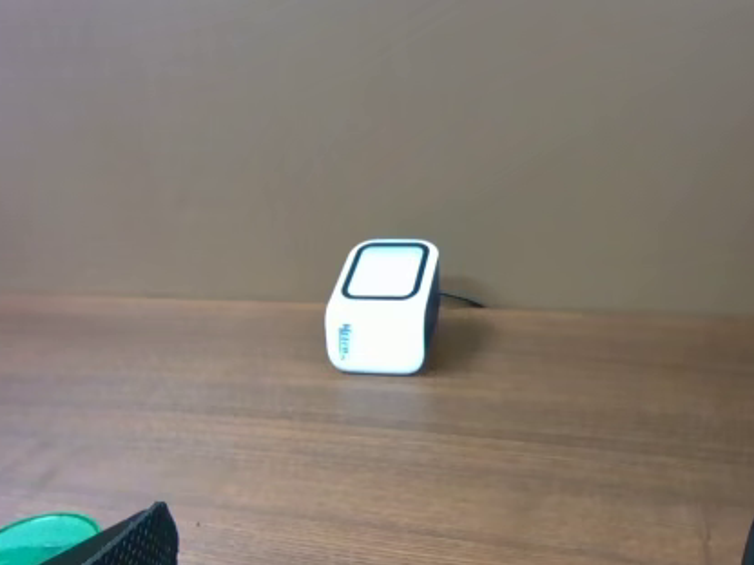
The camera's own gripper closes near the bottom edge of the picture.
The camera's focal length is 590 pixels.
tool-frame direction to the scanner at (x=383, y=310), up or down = down
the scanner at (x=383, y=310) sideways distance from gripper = left by 7.0 centimetres
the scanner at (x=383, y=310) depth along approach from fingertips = 39.7 centimetres
